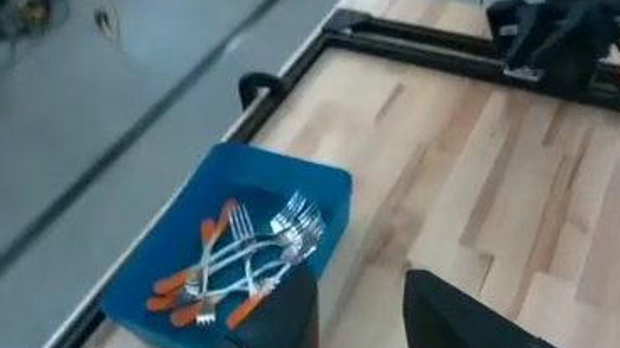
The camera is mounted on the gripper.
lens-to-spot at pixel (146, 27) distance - 268.9 cm
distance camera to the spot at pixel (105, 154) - 212.0 cm
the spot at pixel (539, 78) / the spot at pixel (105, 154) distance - 175.7 cm
